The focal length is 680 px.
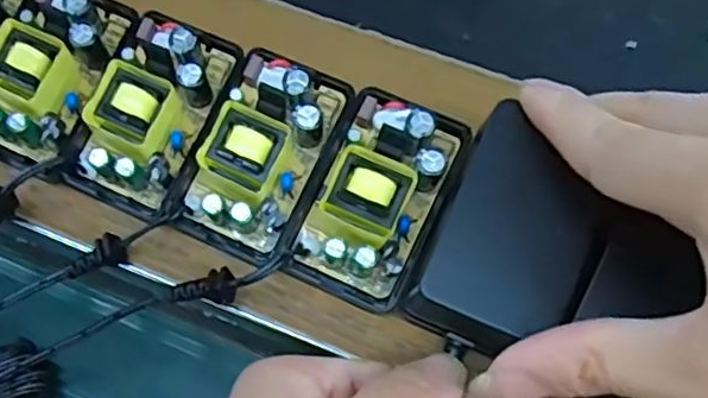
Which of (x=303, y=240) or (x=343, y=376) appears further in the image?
(x=303, y=240)

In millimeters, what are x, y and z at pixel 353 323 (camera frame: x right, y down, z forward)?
(-1, 44, 235)

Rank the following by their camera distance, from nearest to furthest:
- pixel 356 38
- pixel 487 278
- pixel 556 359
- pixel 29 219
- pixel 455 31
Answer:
pixel 556 359, pixel 487 278, pixel 29 219, pixel 356 38, pixel 455 31

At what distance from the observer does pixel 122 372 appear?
1.013 feet

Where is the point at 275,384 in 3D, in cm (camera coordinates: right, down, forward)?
(-2.3, 5.2, 18.6)

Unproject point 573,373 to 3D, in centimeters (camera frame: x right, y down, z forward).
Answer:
(5.5, 4.6, 18.3)

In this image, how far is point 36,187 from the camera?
24.1 centimetres

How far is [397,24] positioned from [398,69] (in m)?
0.081

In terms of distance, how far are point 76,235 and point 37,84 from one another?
0.054 meters

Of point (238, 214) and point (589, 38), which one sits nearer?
point (238, 214)

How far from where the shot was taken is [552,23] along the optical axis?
354 mm

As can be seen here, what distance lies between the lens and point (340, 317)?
23.6 cm

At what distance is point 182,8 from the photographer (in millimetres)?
259

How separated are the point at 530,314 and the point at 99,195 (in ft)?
0.484

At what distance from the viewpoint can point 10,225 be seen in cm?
24.7

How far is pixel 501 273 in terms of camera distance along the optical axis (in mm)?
210

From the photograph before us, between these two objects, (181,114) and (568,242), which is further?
(181,114)

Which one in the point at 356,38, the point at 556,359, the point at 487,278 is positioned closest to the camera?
the point at 556,359

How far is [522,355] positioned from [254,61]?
5.28 inches

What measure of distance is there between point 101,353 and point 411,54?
0.623ft

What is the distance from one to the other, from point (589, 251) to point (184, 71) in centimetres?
13.9

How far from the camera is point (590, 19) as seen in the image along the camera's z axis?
1.176 feet

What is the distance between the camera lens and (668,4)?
0.370m
